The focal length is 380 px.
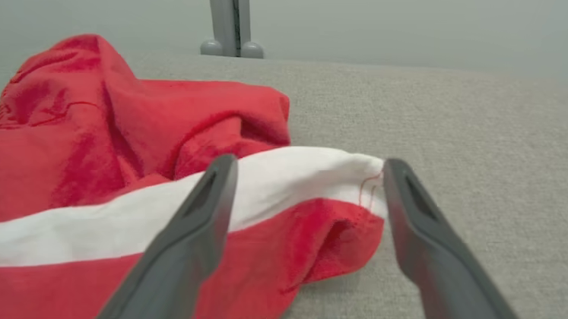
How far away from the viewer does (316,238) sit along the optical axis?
140 millimetres

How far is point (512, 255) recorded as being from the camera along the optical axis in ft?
0.602

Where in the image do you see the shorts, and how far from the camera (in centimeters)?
(58, 197), 16.6 centimeters

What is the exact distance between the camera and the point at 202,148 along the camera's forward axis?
0.530 feet

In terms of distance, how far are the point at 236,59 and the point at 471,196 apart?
9.57 inches

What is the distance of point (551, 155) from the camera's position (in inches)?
9.62

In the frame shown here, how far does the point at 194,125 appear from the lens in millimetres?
167

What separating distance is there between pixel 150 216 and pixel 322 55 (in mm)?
534

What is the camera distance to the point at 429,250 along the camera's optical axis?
0.075m

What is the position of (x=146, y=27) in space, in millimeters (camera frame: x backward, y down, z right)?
(-619, -218, -226)

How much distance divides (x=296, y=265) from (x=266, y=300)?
0.017 m

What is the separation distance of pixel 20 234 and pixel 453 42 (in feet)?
2.020

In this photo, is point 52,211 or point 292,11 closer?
point 52,211

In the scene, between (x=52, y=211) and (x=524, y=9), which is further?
(x=524, y=9)

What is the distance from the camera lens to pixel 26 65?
23.4cm

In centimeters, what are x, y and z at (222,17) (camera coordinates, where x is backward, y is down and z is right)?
(-60.0, -23.0, -9.9)

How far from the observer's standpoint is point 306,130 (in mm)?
257

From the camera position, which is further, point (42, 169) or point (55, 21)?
point (55, 21)
